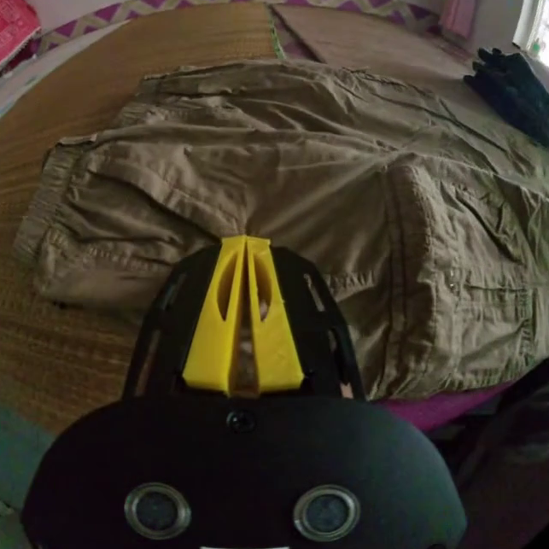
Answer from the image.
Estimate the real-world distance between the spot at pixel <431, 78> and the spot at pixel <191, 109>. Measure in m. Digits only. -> 0.789
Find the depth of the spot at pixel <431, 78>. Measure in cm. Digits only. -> 53.0
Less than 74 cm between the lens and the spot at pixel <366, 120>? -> Yes.
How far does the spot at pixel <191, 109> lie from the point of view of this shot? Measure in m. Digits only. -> 0.317
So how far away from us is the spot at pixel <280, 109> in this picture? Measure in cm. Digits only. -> 33.7
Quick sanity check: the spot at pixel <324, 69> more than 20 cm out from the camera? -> Yes.
